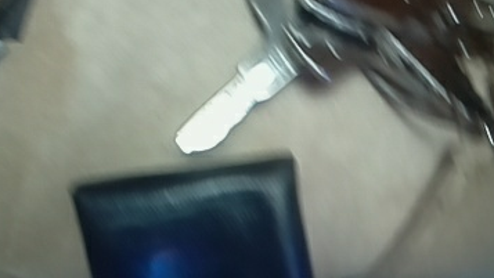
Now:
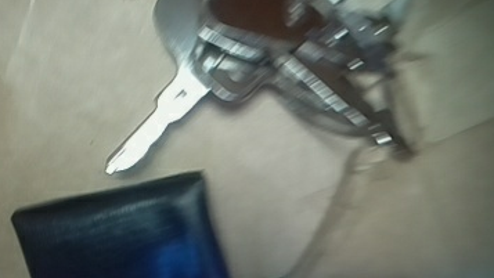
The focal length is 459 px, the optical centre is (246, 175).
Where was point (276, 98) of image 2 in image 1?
[370, 82]
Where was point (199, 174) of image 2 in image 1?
[291, 157]
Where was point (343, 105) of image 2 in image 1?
[445, 96]
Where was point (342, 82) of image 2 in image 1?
[452, 69]
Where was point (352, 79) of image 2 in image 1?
[463, 66]
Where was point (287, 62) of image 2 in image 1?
[390, 42]
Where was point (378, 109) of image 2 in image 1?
[487, 103]
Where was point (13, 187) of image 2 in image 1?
[69, 158]
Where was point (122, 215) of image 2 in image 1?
[201, 200]
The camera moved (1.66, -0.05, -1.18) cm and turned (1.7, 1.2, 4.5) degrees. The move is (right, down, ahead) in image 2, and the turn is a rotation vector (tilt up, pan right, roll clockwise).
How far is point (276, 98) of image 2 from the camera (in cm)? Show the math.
In image 1: (370, 82)
Lens distortion: small
With the camera's turn undone = (370, 82) rotated by (-1.7, -1.2, -4.5) degrees = (352, 88)
Parallax in x = 352 − 276 = 76 px
Pixels from centre = 352 − 246 = 106 px
Depth = (focal length × move right − pixels from centre × move ahead) / parallax = (459 × 1.66 − 106 × (-1.18)) / 76 = (761.94 − (-125.08)) / 76 = 887.02 / 76 = 11.7 cm
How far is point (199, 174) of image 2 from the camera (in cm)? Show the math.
In image 1: (291, 157)
Lens distortion: small
With the camera's turn undone = (291, 157) rotated by (-1.7, -1.2, -4.5) degrees = (280, 168)
Parallax in x = 280 − 199 = 81 px
Pixels from centre = 280 − 246 = 34 px
Depth = (focal length × move right − pixels from centre × move ahead) / parallax = (459 × 1.66 − 34 × (-1.18)) / 81 = (761.94 − (-40.12)) / 81 = 802.06 / 81 = 9.9 cm
